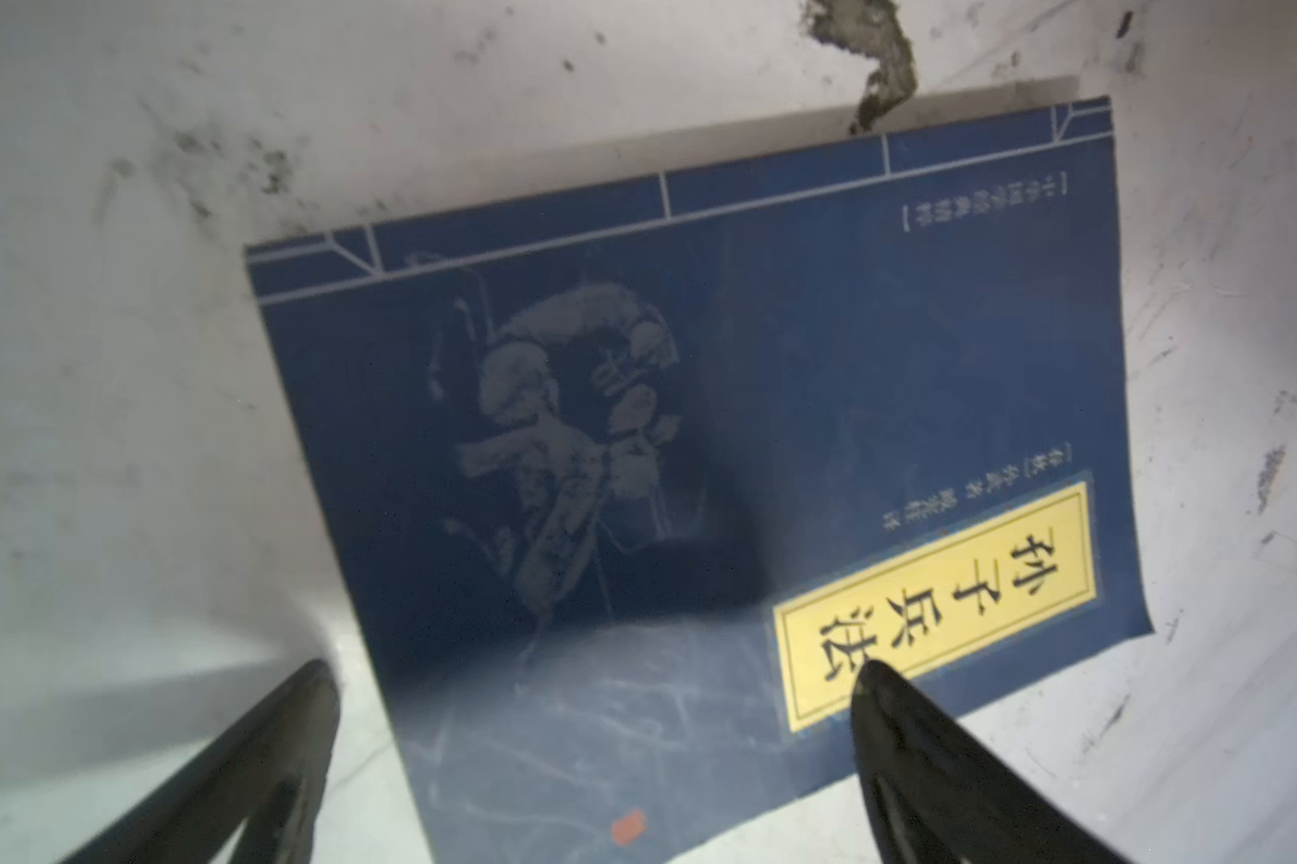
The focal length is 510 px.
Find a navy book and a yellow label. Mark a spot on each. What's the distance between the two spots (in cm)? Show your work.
Navy book: at (715, 425), depth ≈ 9.9 cm
Yellow label: at (923, 609), depth ≈ 12.0 cm
Gap in the image plane ≈ 6.8 cm
Depth gap = 12.0 − 9.9 = 2.1 cm
Distance = √(gap in the image plane² + depth gap²) = √(6.8² + 2.1²) = 7.1 cm
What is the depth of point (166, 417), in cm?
8.1
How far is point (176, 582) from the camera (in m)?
0.086
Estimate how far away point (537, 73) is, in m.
0.088
